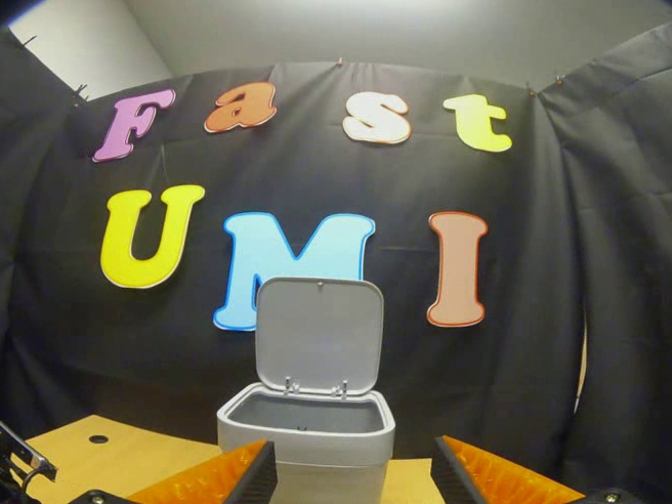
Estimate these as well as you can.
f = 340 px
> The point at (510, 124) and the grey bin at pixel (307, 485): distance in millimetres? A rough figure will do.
1079
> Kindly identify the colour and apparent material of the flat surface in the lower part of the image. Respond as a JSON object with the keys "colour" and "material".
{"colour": "light yellowish-brown", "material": "wood or wood-look"}
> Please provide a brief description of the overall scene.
A grey bin with its lid raised stands in front of a black curtain that bears colourful letters spelling "Fast UMI". A light wooden surface is visible around the bin, and two orange gripper fingers extend into view from the bottom of the image.
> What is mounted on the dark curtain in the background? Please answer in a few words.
Large, colourful cut-out letters.
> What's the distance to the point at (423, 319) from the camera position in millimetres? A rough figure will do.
691
